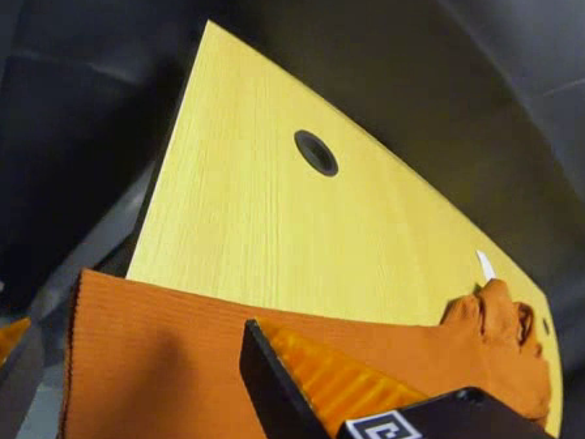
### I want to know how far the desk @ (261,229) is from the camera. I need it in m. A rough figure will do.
roughly 0.25m

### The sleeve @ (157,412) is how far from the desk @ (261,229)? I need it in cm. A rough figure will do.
roughly 14cm

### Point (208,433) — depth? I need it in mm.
roughly 146mm

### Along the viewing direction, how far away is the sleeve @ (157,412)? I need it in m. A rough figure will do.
roughly 0.14m

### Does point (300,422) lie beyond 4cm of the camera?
yes

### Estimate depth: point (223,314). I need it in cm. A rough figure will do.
roughly 18cm

